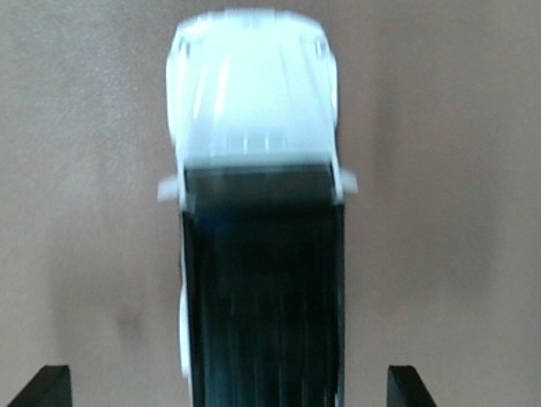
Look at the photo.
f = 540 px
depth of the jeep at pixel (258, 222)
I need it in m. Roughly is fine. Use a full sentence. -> Looking through the camera, the jeep at pixel (258, 222) is about 0.14 m away.
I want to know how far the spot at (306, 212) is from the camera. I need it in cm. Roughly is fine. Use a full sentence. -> The estimated depth of the spot at (306, 212) from the camera is 14 cm.
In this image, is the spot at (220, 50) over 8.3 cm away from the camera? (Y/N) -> Y
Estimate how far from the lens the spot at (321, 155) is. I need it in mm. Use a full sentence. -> Looking through the camera, the spot at (321, 155) is about 144 mm away.
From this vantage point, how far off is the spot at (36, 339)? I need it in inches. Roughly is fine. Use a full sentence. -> The z-distance from the camera to the spot at (36, 339) is 7 in.
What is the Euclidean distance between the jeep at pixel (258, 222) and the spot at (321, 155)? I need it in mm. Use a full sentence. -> A straight line from the jeep at pixel (258, 222) to the spot at (321, 155) would be 26 mm long.
